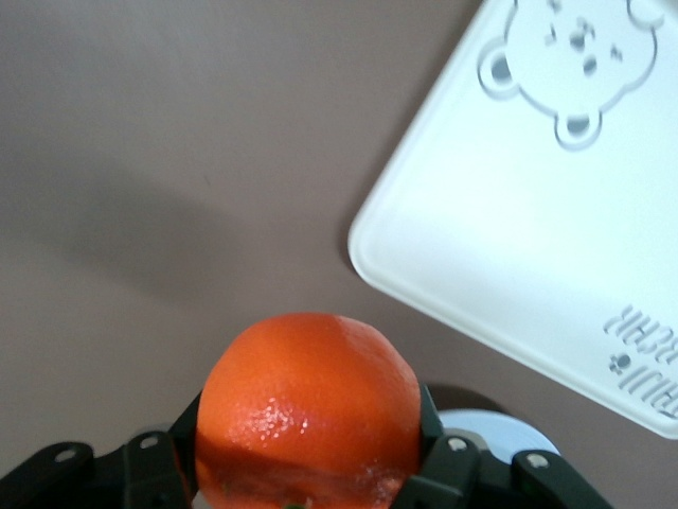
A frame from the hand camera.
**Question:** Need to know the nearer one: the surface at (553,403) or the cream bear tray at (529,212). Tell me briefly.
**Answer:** Closer: the cream bear tray at (529,212)

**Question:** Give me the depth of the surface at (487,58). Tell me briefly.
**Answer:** 10.7 inches.

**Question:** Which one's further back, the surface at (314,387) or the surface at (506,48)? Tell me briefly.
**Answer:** The surface at (506,48) is the more distant one.

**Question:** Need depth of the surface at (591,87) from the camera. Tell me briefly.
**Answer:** The depth is 11.1 inches.

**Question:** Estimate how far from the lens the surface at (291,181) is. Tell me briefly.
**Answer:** The depth is 11.3 inches.

